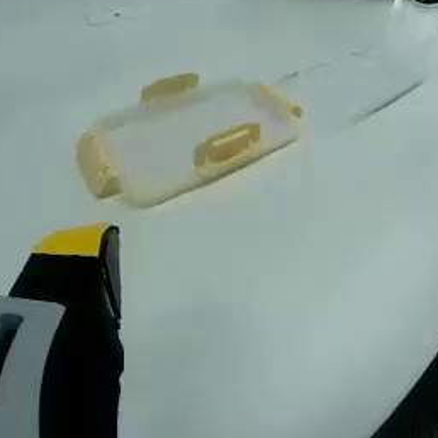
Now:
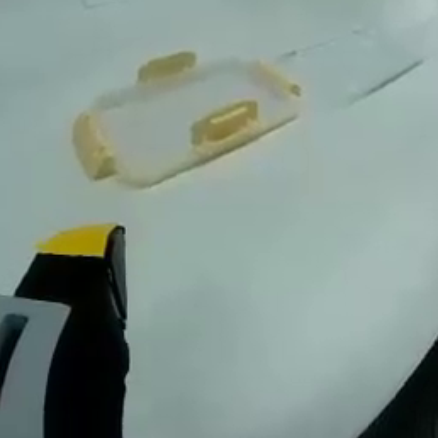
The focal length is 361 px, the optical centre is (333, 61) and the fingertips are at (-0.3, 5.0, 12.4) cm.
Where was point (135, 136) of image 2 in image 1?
[138, 156]
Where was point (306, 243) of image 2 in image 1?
[307, 263]
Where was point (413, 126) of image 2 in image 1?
[414, 147]
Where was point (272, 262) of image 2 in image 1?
[273, 280]
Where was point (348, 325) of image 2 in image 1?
[349, 340]
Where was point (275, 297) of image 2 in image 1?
[277, 315]
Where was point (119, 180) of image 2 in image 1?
[123, 199]
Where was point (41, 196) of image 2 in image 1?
[45, 211]
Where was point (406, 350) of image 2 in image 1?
[407, 363]
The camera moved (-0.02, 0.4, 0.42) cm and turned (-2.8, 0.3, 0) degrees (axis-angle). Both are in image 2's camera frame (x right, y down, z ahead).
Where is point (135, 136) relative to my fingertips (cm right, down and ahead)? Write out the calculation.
In image 1: (138, 156)
Lens distortion: too large to triangulate
Depth ≈ 25.2 cm
Right of the camera ≈ -15.8 cm
Down from the camera ≈ 5.9 cm
Offset = (right, down, depth) - fingertips = (-15.8, 5.9, 25.2) - (-0.3, 5.0, 12.4) = (-15.5, 0.9, 12.8) cm
Would closing now pinch that exact spot? no
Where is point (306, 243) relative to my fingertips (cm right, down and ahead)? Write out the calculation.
In image 1: (307, 263)
Lens distortion: too large to triangulate
Depth ≈ 20.4 cm
Right of the camera ≈ -1.7 cm
Down from the camera ≈ 11.3 cm
Offset = (right, down, depth) - fingertips = (-1.7, 11.3, 20.4) - (-0.3, 5.0, 12.4) = (-1.4, 6.3, 8.0) cm
Would closing now pinch that exact spot? no
